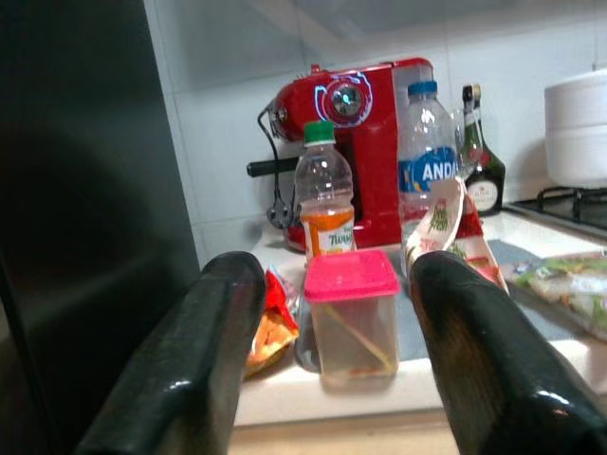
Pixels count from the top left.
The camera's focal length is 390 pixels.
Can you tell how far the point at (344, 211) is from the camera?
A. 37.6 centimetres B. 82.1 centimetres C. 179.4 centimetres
A
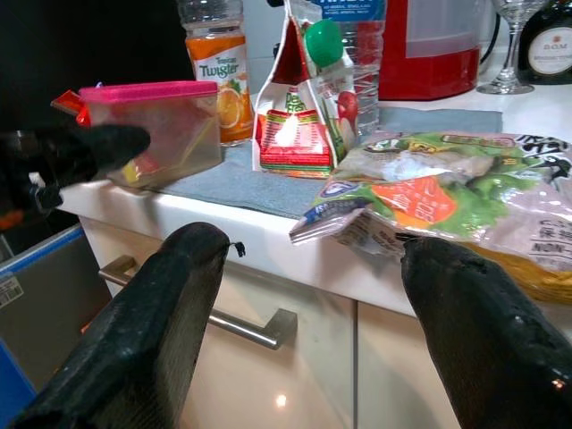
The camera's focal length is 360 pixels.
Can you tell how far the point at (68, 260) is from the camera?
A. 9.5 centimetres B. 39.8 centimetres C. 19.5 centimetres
B
